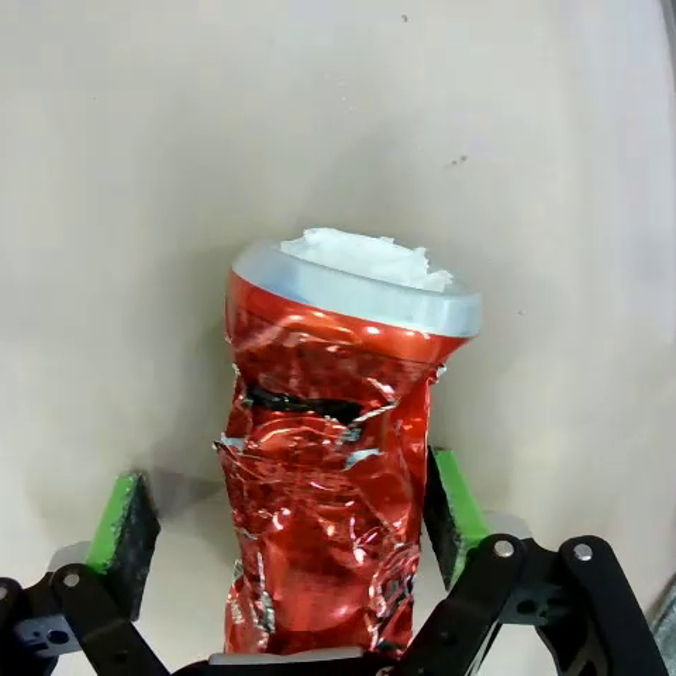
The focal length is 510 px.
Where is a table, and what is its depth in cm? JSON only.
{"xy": [27, 211], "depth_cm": 12.1}
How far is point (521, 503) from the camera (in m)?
0.149
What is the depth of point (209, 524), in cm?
15.3
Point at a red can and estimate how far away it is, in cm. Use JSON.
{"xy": [331, 466], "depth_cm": 9.3}
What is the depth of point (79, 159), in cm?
11.7
